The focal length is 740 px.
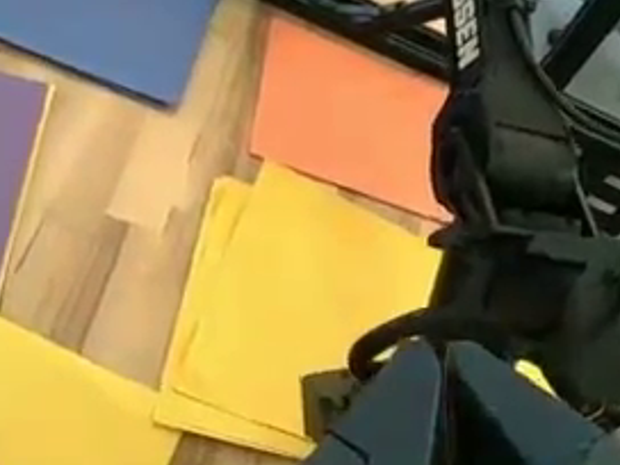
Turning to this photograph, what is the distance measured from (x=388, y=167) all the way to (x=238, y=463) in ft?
1.169

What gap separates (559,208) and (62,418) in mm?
315

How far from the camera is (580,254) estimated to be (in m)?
0.326

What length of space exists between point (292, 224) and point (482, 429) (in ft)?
1.809

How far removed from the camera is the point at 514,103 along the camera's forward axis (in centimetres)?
39.7

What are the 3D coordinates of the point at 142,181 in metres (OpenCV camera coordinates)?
(-0.131, -0.040, 0.599)

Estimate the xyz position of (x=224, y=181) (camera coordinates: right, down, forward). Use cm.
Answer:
(-7.0, -4.3, 63.1)

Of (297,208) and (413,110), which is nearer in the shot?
(297,208)

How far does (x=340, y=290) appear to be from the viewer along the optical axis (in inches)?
23.71

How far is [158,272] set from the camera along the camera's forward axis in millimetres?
547

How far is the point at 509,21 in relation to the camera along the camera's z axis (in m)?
0.421

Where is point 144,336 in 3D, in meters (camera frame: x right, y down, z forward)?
(-0.110, 0.070, 0.510)

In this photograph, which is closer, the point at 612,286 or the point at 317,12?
the point at 612,286

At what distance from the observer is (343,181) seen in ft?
2.272

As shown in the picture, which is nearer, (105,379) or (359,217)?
(105,379)

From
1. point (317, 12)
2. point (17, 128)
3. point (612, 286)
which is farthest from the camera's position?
point (317, 12)

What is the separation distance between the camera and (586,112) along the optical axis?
933mm

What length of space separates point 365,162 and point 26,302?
34.9 cm

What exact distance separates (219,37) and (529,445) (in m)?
0.731

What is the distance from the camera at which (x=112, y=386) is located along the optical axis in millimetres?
478

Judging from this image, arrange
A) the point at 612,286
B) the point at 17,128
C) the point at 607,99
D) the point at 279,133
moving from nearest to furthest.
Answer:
1. the point at 612,286
2. the point at 17,128
3. the point at 279,133
4. the point at 607,99

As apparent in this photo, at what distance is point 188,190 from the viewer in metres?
0.610

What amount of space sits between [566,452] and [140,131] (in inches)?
23.56
